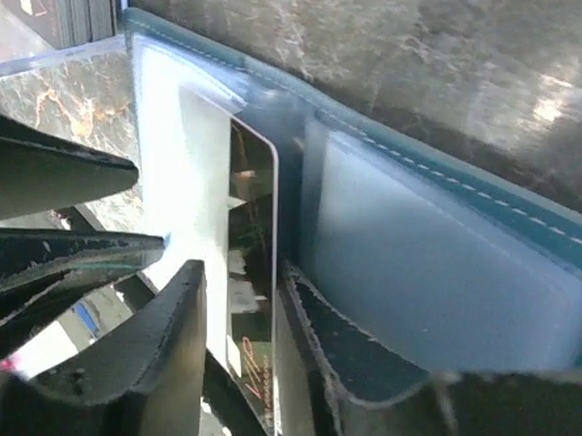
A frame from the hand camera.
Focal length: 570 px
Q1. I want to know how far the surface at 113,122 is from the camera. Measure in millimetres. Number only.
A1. 215

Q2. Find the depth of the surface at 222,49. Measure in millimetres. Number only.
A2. 145

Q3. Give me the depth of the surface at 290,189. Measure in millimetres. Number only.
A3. 128

